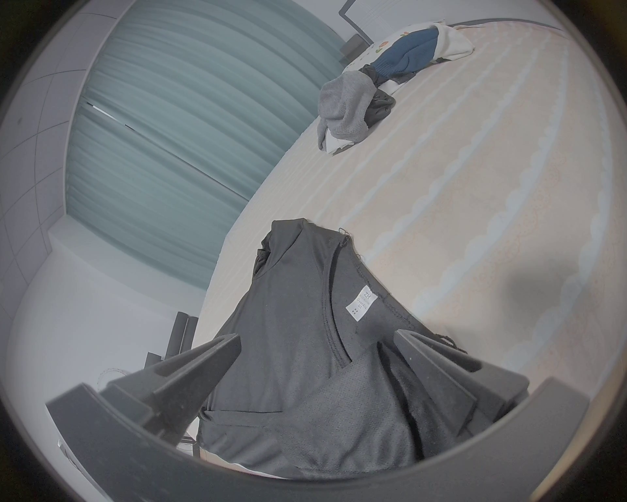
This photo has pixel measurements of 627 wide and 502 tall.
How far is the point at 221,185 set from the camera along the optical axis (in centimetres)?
144.2

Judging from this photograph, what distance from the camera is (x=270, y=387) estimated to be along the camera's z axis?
0.179 metres

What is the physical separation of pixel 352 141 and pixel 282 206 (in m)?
0.281

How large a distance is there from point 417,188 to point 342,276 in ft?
0.441

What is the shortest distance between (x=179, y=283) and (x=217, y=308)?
222.0 centimetres

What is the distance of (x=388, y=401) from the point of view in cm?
8.6

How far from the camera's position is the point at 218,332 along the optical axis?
44.6 centimetres

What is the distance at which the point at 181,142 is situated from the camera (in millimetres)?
1104

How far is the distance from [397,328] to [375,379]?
44mm

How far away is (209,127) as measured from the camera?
1098mm

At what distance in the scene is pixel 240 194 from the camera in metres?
1.530

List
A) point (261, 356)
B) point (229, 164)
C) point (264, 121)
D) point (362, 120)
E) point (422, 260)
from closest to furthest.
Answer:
point (422, 260), point (261, 356), point (362, 120), point (264, 121), point (229, 164)

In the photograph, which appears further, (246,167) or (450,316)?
(246,167)

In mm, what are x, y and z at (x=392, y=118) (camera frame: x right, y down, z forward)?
(161, -272, 271)

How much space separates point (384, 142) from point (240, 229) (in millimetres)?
909

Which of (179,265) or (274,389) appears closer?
(274,389)

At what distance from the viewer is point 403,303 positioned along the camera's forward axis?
0.427 ft

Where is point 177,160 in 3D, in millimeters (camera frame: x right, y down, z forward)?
(-1279, -848, 1197)

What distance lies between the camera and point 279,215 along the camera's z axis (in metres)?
0.494

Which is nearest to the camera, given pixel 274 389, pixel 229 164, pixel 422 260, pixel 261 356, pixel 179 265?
pixel 422 260

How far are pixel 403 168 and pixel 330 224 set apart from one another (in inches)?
5.33

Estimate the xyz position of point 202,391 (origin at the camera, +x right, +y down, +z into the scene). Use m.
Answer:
(-0.047, 0.060, 0.051)

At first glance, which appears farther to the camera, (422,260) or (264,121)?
(264,121)
